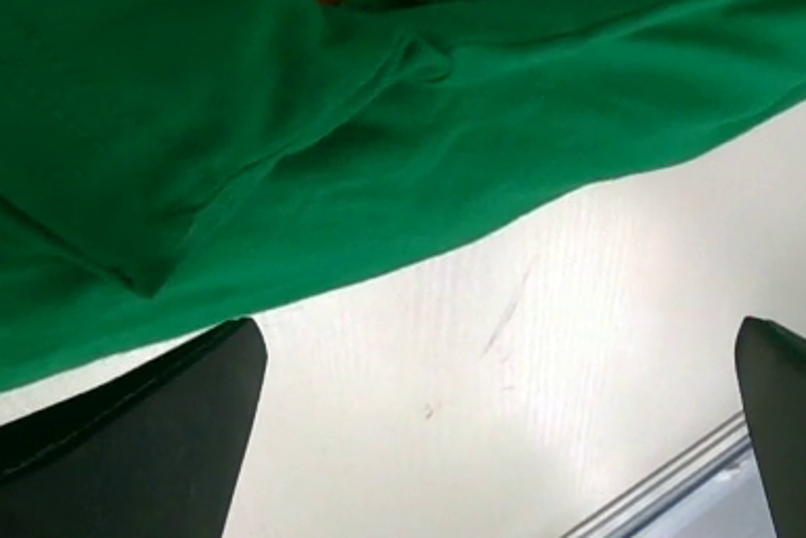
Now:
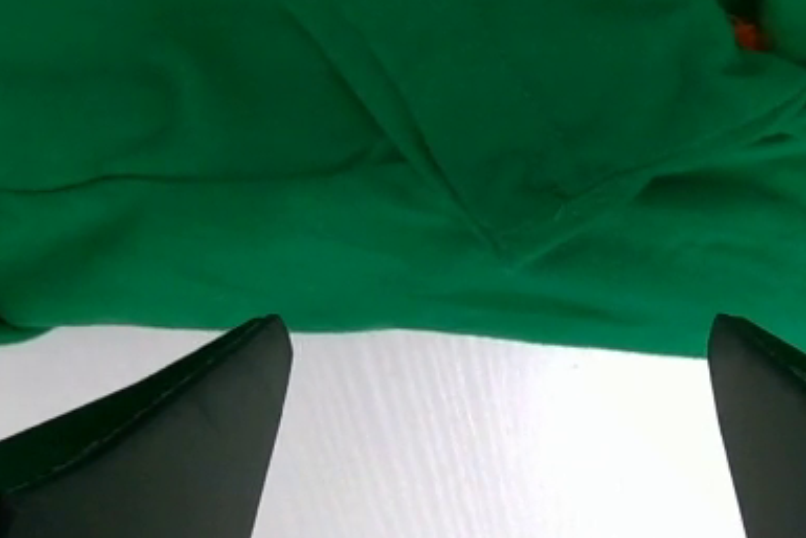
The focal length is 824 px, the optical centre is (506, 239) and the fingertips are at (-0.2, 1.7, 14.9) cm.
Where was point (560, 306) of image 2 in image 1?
[197, 299]
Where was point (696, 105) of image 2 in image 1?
[311, 87]
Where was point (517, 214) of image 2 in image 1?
[151, 243]
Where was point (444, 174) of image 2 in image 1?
[37, 222]
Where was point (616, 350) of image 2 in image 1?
[263, 311]
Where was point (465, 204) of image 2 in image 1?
[75, 247]
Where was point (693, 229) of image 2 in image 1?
[309, 186]
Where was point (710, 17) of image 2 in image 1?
out of view
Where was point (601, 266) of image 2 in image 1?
[232, 251]
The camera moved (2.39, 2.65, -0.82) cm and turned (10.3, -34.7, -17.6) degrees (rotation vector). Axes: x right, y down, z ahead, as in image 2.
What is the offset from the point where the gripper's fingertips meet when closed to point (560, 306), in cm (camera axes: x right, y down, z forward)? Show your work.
Match in image 1: (197, 299)
Lens distortion: small
Corrected for the turn = (197, 299) rotated by (-10.3, 34.7, 17.6) degrees = (679, 430)
Disparity in y = 430 − 306 = 124 px
Pixels from centre = 430 − 239 = 191 px
Depth = (focal length × move down − pixels from centre × move ahead) ÷ disparity = (824 × 2.65 − 191 × (-0.82)) ÷ 124 = (2183.6 − (-156.62)) ÷ 124 = 2340.22 ÷ 124 = 18.9 cm
Right of the camera = (x − centre x) × depth ÷ focal length = (560 − 506) × 18.9 ÷ 824 = 1.2 cm
Down from the camera = (y − centre y) × depth ÷ focal length = (306 − 239) × 18.9 ÷ 824 = 1.5 cm
Offset = (right, down, depth) − fingertips = (1.2, 1.5, 18.9) − (-0.2, 1.7, 14.9) = (1.4, -0.2, 4.0) cm
Between the fingers? no
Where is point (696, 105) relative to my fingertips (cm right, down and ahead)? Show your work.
Match in image 1: (311, 87)
Lens distortion: small
Corrected for the turn = (311, 87) rotated by (-10.3, 34.7, 17.6) degrees = (856, 262)
Disparity in x = 856 − 696 = 160 px
Pixels from centre = 856 − 506 = 350 px
Depth = (focal length × move right − pixels from centre × move ahead) ÷ disparity = (824 × 2.39 − 350 × (-0.82)) ÷ 160 = (1969.36 − (-287)) ÷ 160 = 2256.36 ÷ 160 = 14.1 cm
Right of the camera = (x − centre x) × depth ÷ focal length = (696 − 506) × 14.1 ÷ 824 = 3.3 cm
Down from the camera = (y − centre y) × depth ÷ focal length = (105 − 239) × 14.1 ÷ 824 = -2.3 cm
Offset = (right, down, depth) − fingertips = (3.3, -2.3, 14.1) − (-0.2, 1.7, 14.9) = (3.5, -4.0, -0.8) cm
Between the fingers? no
